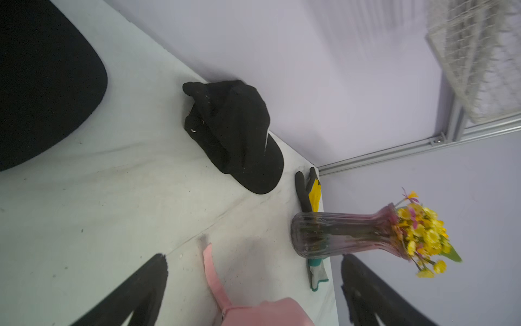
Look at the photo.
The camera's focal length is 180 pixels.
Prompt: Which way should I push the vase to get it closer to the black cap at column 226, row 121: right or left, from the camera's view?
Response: left

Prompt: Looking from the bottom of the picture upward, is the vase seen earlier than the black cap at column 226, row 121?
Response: yes

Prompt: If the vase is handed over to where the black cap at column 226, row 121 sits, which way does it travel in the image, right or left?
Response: left

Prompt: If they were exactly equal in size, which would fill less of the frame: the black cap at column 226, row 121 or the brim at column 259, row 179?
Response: the brim

